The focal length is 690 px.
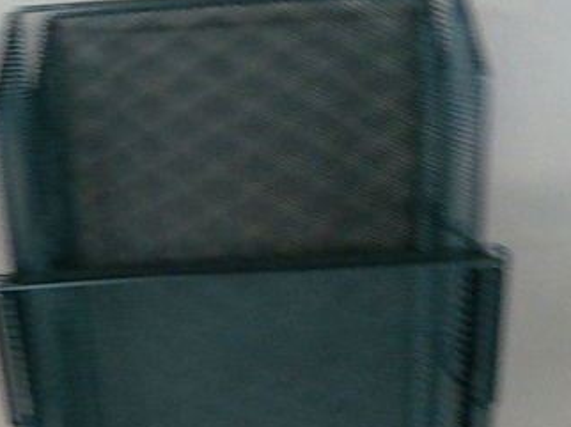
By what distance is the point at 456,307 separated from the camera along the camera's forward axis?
388mm

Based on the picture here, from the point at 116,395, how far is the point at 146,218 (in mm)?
137

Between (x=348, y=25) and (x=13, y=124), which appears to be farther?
(x=348, y=25)

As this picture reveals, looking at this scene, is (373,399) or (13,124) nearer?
(13,124)

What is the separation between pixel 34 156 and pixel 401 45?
241 millimetres

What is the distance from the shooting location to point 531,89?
1.562 feet

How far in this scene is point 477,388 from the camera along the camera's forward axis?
37.0 centimetres

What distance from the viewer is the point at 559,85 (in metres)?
0.477

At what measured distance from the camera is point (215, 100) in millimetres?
457

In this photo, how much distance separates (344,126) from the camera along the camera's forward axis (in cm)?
46.8

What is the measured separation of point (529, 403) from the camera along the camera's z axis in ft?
1.724

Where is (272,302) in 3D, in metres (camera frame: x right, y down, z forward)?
(-0.010, 0.063, 0.486)

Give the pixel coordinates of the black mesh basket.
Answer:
(242, 286)

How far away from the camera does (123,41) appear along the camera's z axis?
0.443 meters

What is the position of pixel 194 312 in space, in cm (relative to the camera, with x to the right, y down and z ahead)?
(-6.6, 7.1, 48.3)

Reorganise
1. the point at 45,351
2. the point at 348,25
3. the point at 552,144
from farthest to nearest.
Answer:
the point at 552,144 → the point at 348,25 → the point at 45,351

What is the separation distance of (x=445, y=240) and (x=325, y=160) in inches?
3.98

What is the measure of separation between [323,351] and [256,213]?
0.367 ft
